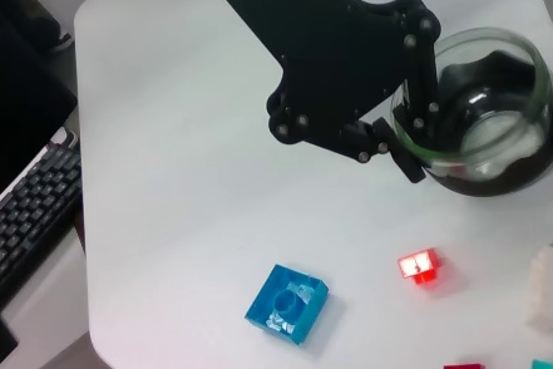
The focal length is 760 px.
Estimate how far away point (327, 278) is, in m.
0.385
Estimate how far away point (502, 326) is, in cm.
32.6
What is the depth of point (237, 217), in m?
0.443
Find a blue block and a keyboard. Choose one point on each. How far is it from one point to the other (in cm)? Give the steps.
Blue block: at (290, 300), depth: about 37.5 cm
Keyboard: at (23, 229), depth: about 82.3 cm
Difference across the image: about 30.5 cm
Depth difference = 82.3 - 37.5 = 44.8 cm
Distance = sqrt(difference across the image^2 + depth difference^2) = sqrt(30.5^2 + 44.8^2) = 54.2 cm
